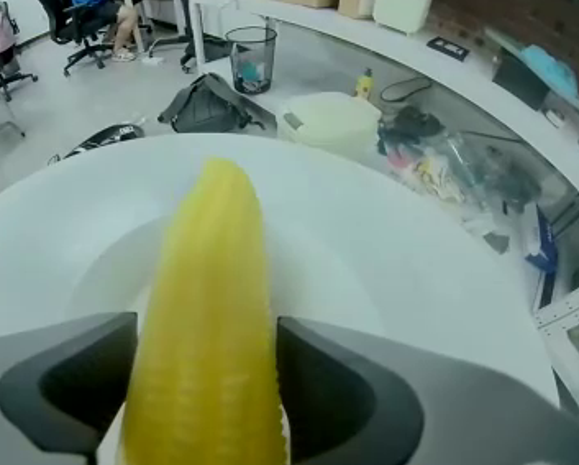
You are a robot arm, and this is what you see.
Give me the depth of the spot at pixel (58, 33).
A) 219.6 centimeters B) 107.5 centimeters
B

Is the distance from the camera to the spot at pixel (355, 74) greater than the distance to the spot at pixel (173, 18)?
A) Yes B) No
B

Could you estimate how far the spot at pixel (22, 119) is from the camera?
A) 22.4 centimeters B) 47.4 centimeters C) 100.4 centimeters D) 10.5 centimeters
C

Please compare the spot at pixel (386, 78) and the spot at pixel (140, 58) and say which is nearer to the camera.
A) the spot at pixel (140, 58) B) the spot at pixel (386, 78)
B

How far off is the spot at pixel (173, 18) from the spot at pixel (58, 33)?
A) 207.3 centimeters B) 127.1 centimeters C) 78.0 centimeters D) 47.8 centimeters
B

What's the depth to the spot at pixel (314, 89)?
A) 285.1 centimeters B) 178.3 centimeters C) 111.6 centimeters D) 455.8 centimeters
C

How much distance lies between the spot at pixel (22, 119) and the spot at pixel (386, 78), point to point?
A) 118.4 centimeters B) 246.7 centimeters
B

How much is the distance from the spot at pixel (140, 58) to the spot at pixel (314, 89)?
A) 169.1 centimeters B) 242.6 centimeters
A

